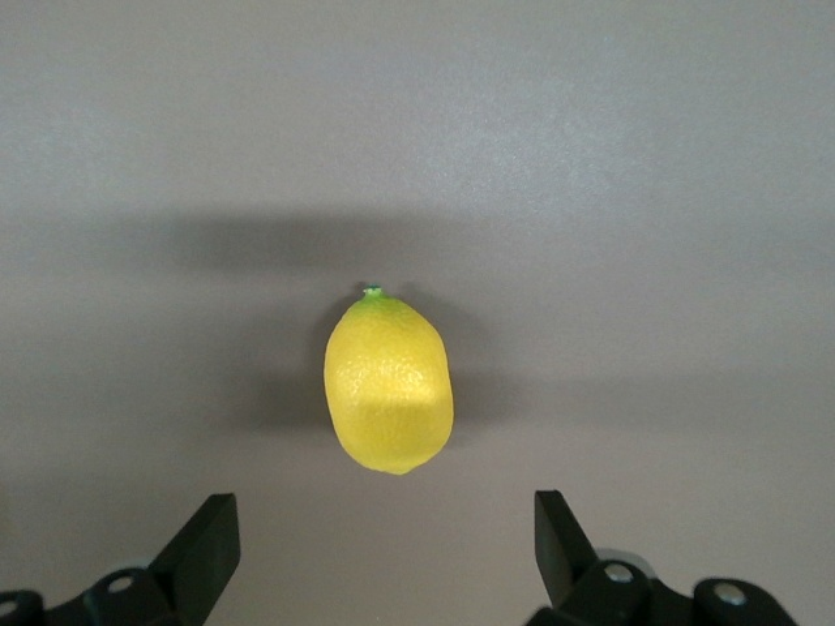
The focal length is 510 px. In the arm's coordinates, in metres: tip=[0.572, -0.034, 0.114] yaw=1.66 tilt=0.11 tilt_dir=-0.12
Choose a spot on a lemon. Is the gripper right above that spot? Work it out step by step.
Lemon: pixel (386, 371)
Going straight down, the gripper lands at: (397, 421)
Gap right in the picture ≈ -0.004 m
Gap up in the picture ≈ 0.022 m
Picture right, in the arm's axes = (cos(yaw), sin(yaw)) = (cos(1.66), sin(1.66)) = (-0.089, 0.996)
Picture up, in the arm's axes = (-sin(yaw), cos(yaw)) = (-0.996, -0.089)
Move = gap right × picture right + gap up × picture up = -0.004 × (-0.089, 0.996) + 0.022 × (-0.996, -0.089) = (-0.022, -0.006) m
New position = tip + move = (0.572, -0.034) + (-0.022, -0.006) = (0.550, -0.040) m
Length of the move = √((-0.022)² + (-0.006)²) = 0.023 m
Lined up (within 0.02 m)? 0.023 ≥ 0.02, so no
